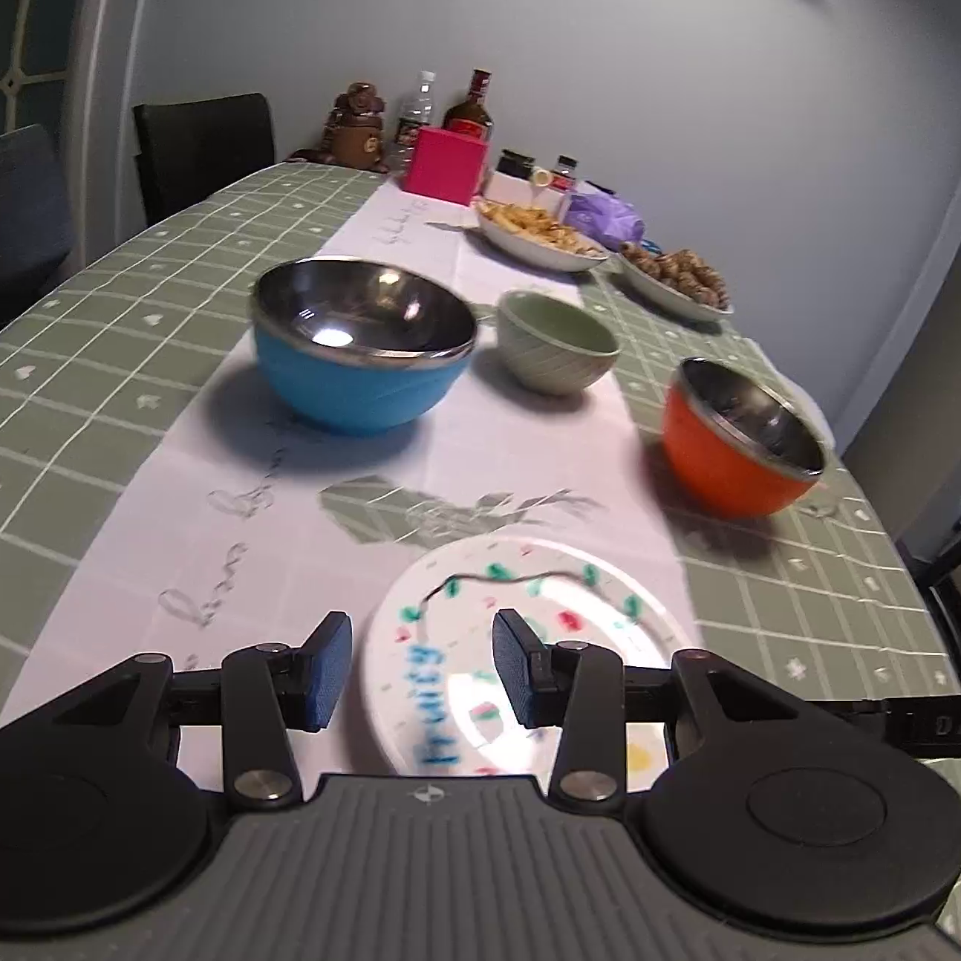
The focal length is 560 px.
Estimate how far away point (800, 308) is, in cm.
113.0
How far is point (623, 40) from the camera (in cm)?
78.2
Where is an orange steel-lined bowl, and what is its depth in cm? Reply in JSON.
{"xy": [740, 448], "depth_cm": 28.9}
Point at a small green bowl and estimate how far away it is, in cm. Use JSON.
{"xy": [555, 352], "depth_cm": 35.8}
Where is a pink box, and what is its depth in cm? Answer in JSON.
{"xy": [446, 163], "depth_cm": 80.1}
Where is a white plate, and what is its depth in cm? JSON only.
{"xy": [463, 590], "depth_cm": 22.9}
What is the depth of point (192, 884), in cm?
4.1
